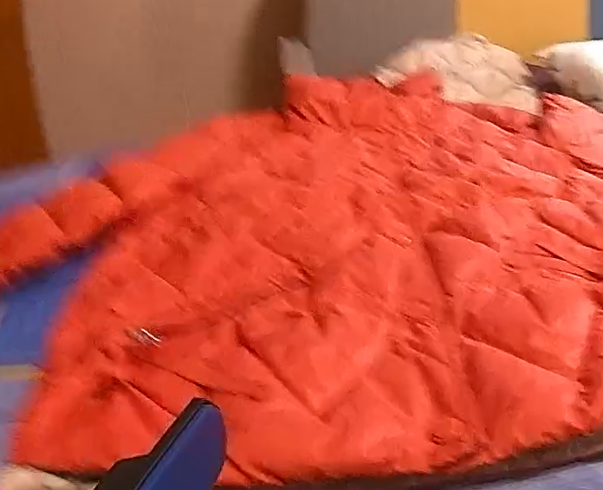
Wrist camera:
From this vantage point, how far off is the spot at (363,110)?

0.607 m

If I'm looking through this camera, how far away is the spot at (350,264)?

0.351 m

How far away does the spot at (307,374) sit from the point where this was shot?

0.260 m

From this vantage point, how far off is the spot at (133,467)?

0.089 m

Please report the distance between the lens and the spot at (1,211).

0.594 m

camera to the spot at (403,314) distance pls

0.304 m

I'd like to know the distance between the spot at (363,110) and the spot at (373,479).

0.460 m

